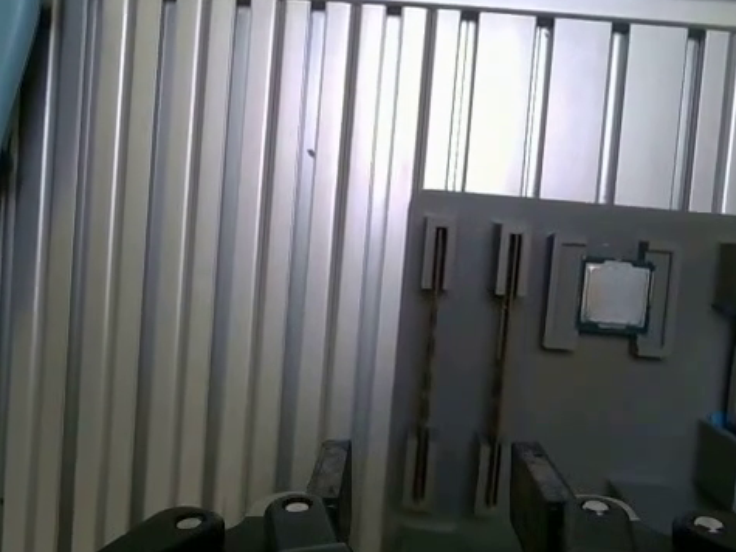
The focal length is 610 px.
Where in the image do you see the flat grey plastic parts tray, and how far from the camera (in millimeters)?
(636, 417), 313 millimeters

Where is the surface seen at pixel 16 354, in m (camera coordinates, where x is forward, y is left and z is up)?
(0.339, 0.192, -0.043)

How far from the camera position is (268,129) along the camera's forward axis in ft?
1.066

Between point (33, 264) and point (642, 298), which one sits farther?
point (33, 264)

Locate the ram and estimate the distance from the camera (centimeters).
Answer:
[502, 355], 31.3 centimeters

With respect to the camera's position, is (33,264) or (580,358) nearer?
(580,358)

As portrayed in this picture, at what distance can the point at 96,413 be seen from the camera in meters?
0.339

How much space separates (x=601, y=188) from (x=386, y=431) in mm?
171

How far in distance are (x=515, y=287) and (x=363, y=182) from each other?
0.314 feet

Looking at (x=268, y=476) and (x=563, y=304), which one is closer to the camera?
(x=563, y=304)

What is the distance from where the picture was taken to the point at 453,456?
32.1 cm

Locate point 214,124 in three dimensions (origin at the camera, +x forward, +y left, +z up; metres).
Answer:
(0.325, 0.081, 0.080)

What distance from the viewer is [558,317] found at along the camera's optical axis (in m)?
0.303

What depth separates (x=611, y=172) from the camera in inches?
12.32

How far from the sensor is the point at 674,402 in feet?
1.022

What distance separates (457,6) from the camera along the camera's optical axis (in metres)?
0.316

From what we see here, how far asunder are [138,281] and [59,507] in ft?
0.442

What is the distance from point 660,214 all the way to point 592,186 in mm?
37

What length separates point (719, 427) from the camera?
29.8 cm
